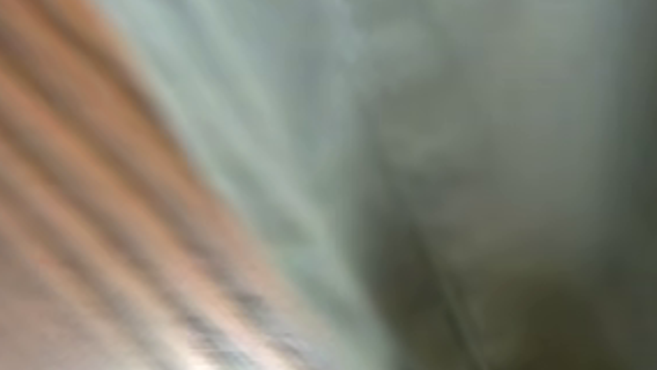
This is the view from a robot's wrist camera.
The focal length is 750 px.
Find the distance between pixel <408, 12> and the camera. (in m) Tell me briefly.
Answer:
Roughly 0.130 m from the viewpoint.
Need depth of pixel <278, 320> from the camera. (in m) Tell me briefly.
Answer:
I'd estimate 0.135 m.
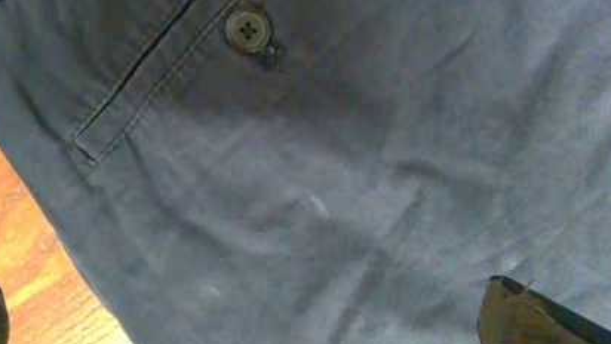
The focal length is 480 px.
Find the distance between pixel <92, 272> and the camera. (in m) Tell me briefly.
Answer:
Roughly 0.172 m from the viewpoint.
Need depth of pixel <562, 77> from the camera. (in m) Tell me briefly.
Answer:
I'd estimate 0.164 m.
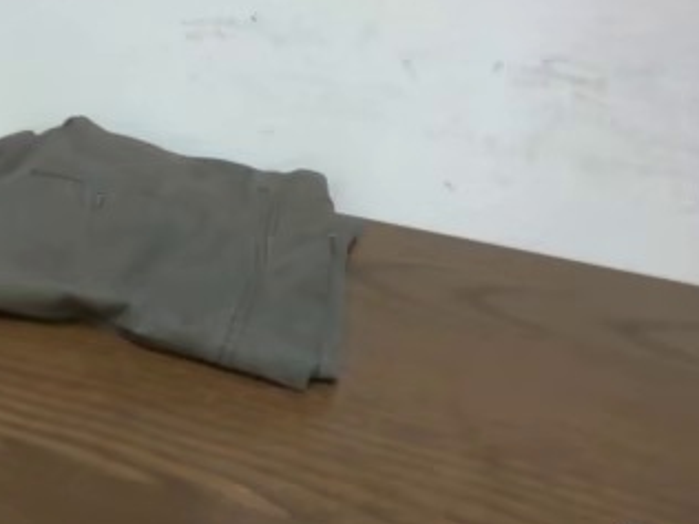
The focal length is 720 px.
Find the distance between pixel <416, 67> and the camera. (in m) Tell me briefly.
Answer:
Roughly 0.559 m from the viewpoint.
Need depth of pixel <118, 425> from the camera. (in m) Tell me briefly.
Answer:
I'd estimate 0.343 m.
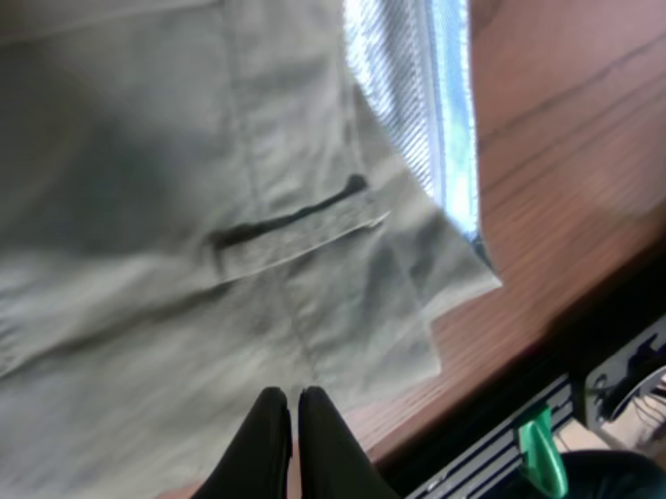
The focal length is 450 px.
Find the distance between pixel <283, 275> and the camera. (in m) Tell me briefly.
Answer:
Roughly 0.128 m from the viewpoint.
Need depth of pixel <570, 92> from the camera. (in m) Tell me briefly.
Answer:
I'd estimate 0.185 m.
